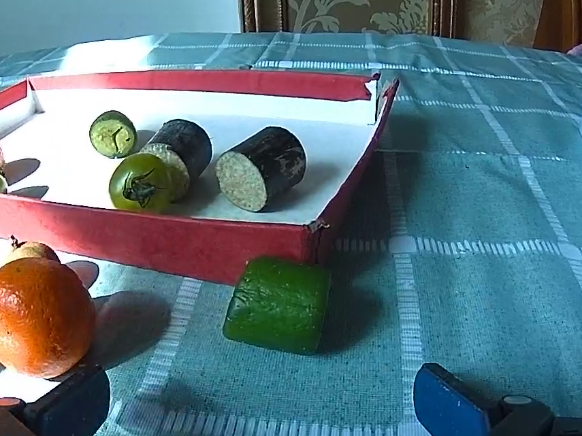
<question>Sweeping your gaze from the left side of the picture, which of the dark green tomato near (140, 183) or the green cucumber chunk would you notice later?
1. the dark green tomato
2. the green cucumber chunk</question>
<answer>2. the green cucumber chunk</answer>
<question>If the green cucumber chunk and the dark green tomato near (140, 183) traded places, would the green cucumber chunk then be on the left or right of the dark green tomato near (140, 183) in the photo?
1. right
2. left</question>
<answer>2. left</answer>
